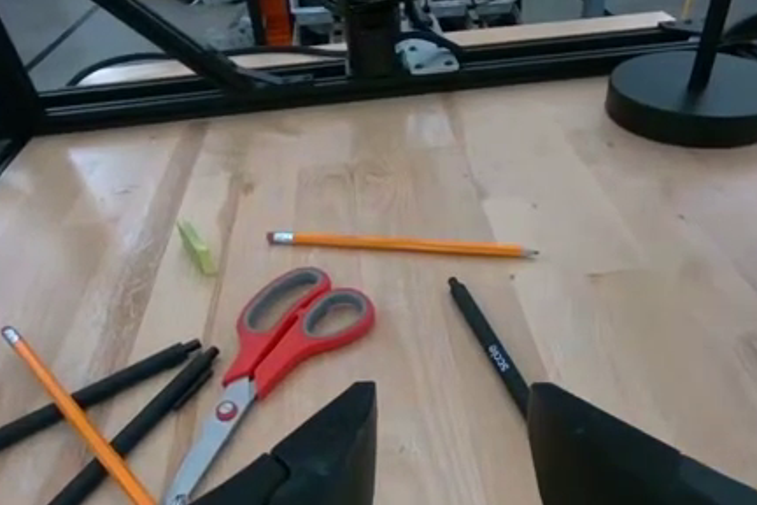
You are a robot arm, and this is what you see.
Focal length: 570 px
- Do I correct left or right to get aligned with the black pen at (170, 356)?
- left
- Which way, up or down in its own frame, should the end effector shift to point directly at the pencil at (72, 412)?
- down
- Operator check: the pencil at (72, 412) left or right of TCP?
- left
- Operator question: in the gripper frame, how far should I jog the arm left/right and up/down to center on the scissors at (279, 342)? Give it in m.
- left by 0.077 m, down by 0.075 m
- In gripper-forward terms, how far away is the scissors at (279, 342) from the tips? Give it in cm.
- 19.6 cm
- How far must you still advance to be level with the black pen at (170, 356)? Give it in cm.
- 19.4 cm
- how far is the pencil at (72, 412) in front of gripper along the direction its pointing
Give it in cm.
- 15.0 cm
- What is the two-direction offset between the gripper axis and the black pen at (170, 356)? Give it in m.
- left by 0.139 m, down by 0.082 m
